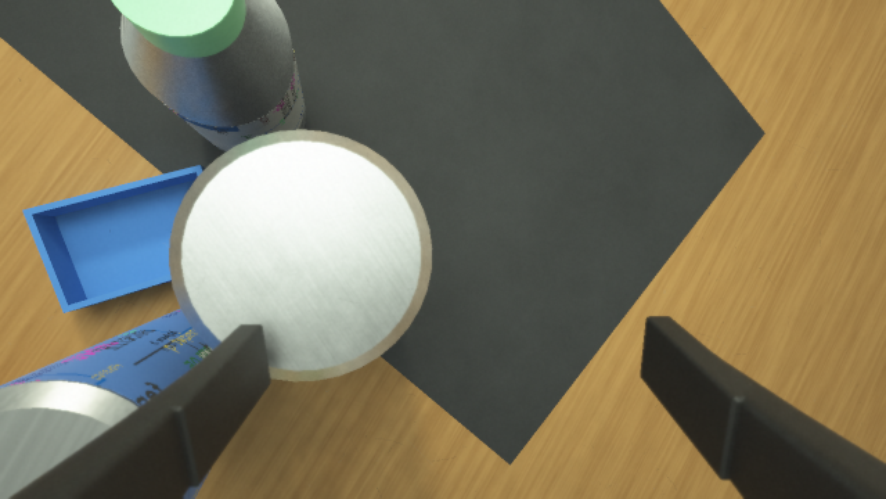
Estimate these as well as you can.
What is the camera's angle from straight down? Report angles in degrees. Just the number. 14
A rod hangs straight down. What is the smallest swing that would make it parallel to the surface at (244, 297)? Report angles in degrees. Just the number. 90
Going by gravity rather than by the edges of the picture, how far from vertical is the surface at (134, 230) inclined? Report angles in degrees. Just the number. 90
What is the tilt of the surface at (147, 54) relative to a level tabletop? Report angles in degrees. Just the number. 62
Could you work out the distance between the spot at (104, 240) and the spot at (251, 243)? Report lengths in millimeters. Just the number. 146
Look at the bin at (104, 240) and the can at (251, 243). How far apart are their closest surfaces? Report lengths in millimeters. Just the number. 6
